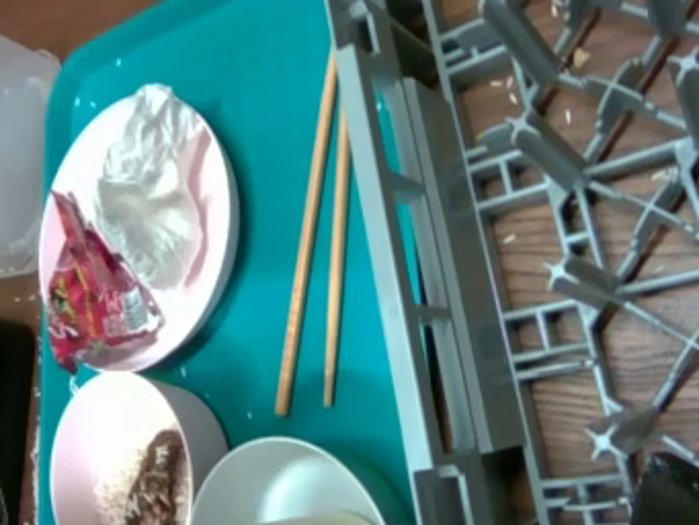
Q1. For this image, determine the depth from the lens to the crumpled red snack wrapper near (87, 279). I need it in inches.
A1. 16.8

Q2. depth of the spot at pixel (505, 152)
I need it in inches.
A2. 12.2

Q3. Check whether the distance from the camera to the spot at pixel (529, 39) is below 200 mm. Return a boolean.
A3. False

